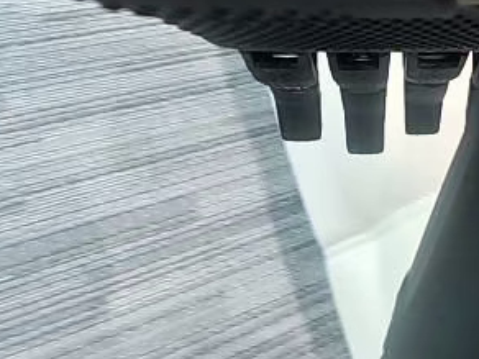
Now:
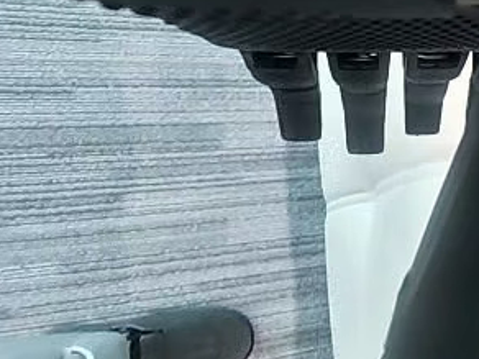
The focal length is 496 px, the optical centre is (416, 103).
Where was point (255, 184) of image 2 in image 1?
[243, 246]
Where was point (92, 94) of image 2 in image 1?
[46, 198]
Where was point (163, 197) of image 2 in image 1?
[150, 287]
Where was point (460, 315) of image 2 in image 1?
on the gripper
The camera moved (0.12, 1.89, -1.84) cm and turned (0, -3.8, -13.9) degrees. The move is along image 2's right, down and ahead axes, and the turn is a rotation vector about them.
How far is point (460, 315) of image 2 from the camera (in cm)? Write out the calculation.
Match in image 1: it moves with the camera, so can't triangulate
Depth ≈ 8.3 cm
